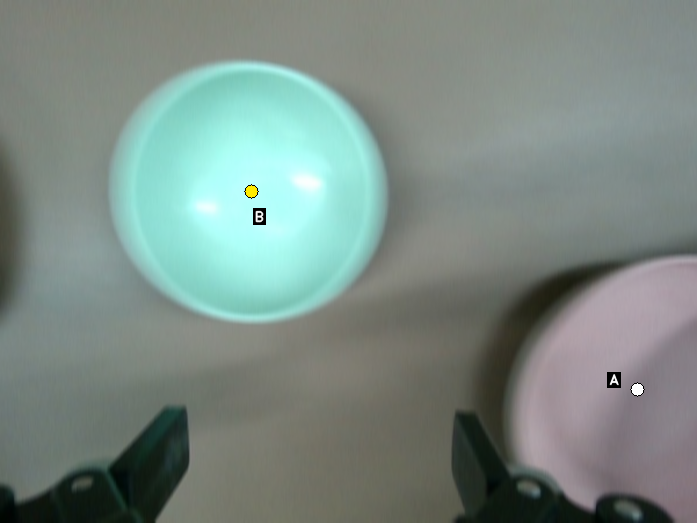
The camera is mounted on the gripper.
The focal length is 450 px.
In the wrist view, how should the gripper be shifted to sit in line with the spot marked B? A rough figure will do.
Left by 5 centimeters and up by 10 centimeters.
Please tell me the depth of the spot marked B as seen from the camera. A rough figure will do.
27 centimeters.
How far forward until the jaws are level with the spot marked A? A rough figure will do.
14 centimeters.
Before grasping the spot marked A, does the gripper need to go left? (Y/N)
N.
